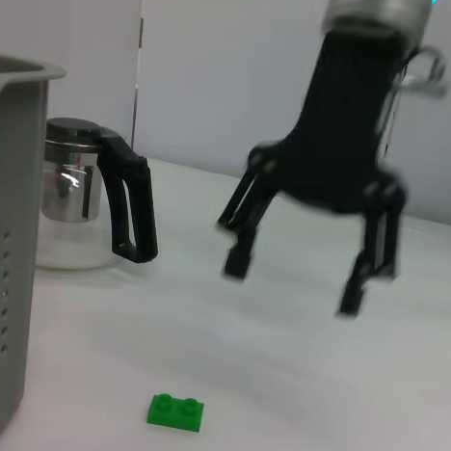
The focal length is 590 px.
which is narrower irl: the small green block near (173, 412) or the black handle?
The small green block.

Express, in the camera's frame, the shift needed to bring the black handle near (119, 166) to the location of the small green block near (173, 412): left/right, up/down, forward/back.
Right 0.057 m, then down 0.158 m, then back 0.132 m.

